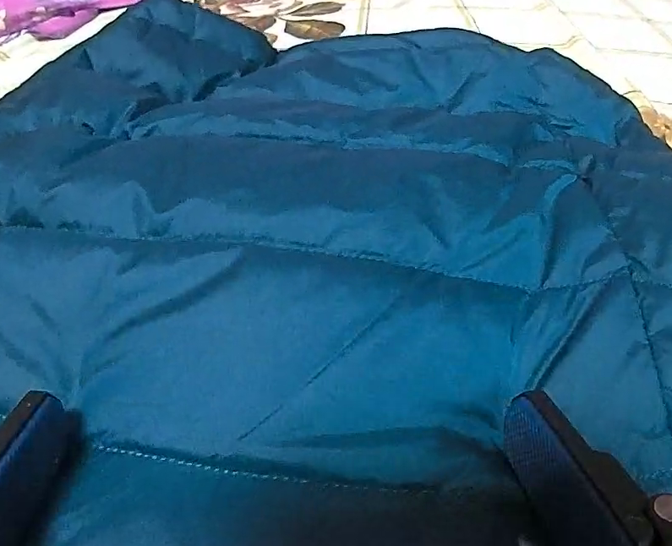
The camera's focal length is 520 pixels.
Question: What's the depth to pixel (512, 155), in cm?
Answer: 17.6 cm

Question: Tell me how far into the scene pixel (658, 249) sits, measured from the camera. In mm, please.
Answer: 134 mm

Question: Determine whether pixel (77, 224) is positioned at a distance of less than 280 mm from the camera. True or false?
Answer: True

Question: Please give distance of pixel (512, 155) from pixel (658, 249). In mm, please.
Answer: 64 mm

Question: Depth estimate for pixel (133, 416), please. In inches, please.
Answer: 4.5 in

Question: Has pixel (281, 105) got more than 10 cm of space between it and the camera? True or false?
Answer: True

